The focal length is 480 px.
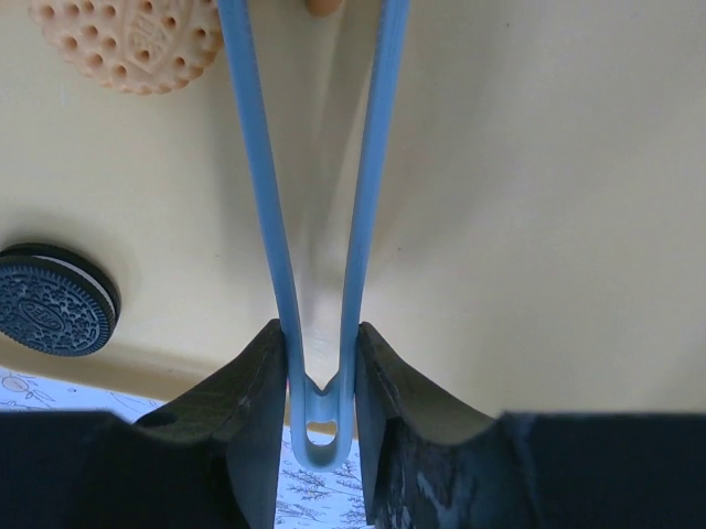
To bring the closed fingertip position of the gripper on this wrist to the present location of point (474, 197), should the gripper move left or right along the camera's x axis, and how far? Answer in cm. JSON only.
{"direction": "right", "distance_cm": 4.6}

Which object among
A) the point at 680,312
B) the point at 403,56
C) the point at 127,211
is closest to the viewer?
the point at 403,56

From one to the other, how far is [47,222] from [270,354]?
0.097 metres

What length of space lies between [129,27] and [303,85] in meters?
0.042

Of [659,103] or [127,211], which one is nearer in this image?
[659,103]

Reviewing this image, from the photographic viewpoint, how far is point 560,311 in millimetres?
169

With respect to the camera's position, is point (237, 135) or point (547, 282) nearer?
point (237, 135)

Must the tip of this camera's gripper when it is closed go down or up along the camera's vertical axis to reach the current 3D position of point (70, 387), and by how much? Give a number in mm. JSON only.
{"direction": "down", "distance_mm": 36}

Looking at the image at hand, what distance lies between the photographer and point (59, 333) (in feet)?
0.534

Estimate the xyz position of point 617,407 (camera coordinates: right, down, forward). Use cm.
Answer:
(10.8, 5.9, 20.1)

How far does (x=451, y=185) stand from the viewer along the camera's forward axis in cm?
14.0

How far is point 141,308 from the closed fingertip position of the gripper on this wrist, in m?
0.072

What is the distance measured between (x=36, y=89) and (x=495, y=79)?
120 mm

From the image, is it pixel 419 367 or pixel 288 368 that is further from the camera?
pixel 419 367

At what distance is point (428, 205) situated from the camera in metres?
0.144

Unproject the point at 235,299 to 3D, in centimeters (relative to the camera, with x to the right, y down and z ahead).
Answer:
(-4.2, 1.2, 16.9)

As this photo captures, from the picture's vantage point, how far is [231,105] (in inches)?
4.92

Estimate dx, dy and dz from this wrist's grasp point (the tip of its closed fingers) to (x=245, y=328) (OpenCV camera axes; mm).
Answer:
(-31, 4, 29)

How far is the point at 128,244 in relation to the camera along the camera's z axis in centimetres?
15.4

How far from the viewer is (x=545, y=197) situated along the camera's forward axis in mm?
142

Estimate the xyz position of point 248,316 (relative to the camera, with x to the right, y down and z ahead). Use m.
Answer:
(-0.039, 0.019, 0.174)

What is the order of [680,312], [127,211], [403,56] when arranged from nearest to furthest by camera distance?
[403,56], [127,211], [680,312]

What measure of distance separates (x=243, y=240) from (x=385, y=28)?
0.077 m

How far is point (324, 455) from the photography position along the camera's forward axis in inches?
5.75

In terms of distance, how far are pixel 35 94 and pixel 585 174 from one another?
15.2 centimetres

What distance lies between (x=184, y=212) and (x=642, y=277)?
148 mm

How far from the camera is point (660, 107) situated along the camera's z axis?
0.125 metres
